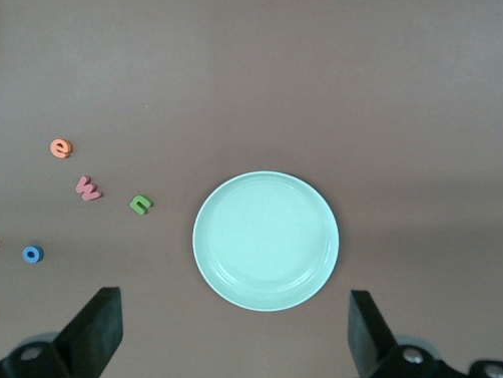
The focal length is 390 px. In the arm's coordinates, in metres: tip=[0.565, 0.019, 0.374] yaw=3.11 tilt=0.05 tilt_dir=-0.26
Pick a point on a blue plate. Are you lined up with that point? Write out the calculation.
Blue plate: pixel (267, 236)
Going straight down, the gripper lands at: (267, 174)
Gap right in the image ≈ -0.002 m
Gap up in the image ≈ -0.089 m
Image right, in the arm's axes = (cos(yaw), sin(yaw)) = (cos(3.11), sin(3.11)) = (-1.000, 0.032)
Image up, in the arm's axes = (-sin(yaw), cos(yaw)) = (-0.032, -1.000)
Move = gap right · image right + gap up · image up = -0.002 · (-1.000, 0.032) + (-0.089) · (-0.032, -1.000) = (0.005, 0.089) m
Goal = tip + move = (0.565, 0.019) + (0.005, 0.089) = (0.570, 0.108) m
Length of the move = √(0.005² + 0.089²) = 0.089 m
Lined up (within 0.02 m)? 0.089 ≥ 0.02, so no
